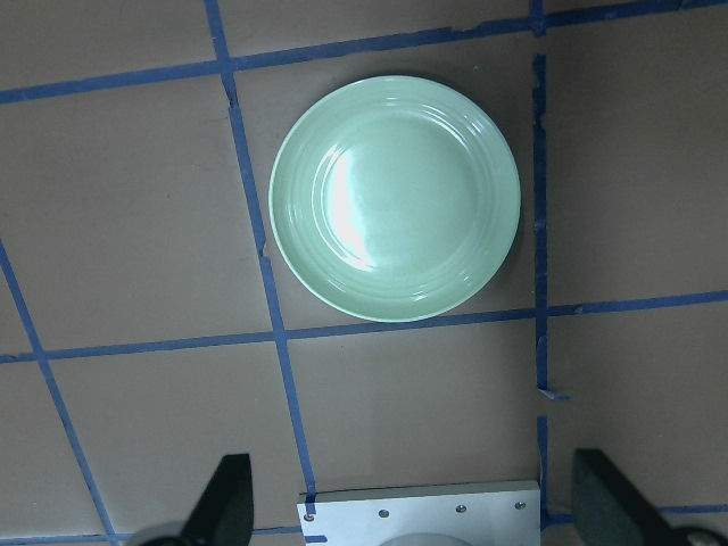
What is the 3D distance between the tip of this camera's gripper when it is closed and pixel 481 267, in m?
0.304

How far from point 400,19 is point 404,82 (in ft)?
0.146

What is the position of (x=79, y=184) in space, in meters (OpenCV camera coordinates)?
(-0.248, -0.075, 0.449)

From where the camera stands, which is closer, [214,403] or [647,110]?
[647,110]

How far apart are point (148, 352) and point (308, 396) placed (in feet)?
0.526

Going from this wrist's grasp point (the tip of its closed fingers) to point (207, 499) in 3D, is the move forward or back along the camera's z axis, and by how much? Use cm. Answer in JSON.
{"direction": "back", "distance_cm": 3.8}

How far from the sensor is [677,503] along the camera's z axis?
1.772 ft

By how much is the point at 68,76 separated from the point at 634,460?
0.618 m

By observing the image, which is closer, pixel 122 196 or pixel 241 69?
pixel 241 69

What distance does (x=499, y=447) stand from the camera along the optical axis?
52.6cm

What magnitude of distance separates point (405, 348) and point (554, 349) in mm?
137

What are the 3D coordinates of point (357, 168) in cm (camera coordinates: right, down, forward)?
(-0.9, -8.4, 42.8)

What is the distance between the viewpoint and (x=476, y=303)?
18.52 inches

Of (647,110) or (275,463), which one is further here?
(275,463)

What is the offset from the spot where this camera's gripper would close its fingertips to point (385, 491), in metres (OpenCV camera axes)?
(0.005, 0.172, 0.390)

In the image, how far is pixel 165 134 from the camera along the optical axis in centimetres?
43.0

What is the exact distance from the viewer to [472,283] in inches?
17.76

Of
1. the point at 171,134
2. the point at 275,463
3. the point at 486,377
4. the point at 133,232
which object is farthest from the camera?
the point at 275,463

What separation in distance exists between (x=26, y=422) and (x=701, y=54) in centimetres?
70.1

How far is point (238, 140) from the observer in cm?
42.9

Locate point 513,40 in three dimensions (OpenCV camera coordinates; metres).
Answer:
(0.107, -0.172, 0.390)

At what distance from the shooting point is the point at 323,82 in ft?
1.340

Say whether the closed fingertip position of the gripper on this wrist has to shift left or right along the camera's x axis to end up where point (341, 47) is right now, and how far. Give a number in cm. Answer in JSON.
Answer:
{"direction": "left", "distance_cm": 3.2}

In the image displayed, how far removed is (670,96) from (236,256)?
0.374 m

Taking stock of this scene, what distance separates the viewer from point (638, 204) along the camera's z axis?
43.0 centimetres

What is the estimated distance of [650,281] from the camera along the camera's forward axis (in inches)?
17.90

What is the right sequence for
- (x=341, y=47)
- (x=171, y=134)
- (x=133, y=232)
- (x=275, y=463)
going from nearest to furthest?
(x=341, y=47) → (x=171, y=134) → (x=133, y=232) → (x=275, y=463)
